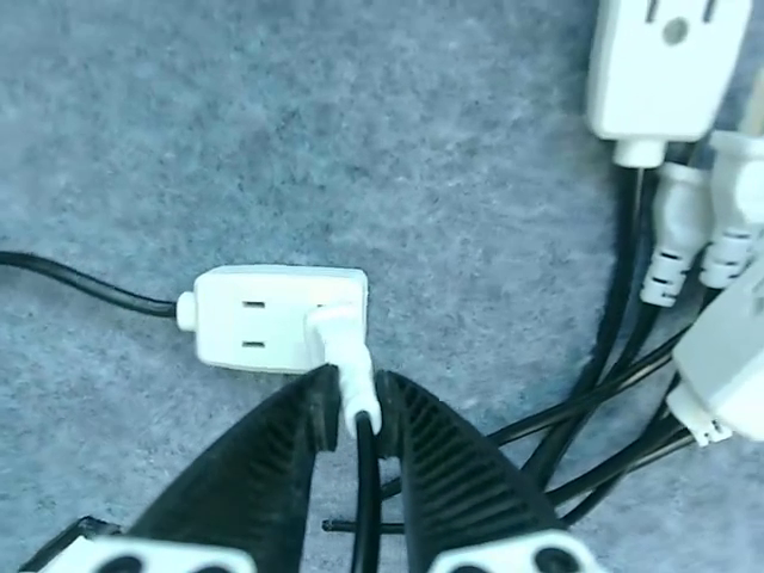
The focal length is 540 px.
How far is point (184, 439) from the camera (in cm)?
17.2
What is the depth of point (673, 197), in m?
0.127
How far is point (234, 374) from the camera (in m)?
0.163
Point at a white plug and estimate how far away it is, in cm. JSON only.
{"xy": [664, 54], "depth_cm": 10.8}
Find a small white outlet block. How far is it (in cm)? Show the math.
Location: (245, 313)
Opposite edges: (268, 372), (274, 266)
Size in pixels = √((274 - 268)² + (372 - 266)²) = 106 px
Actual size ≈ 2.9 cm
Depth = focal length · actual size / size in pixels = 540 · 2.9 / 106 = 14.8 cm
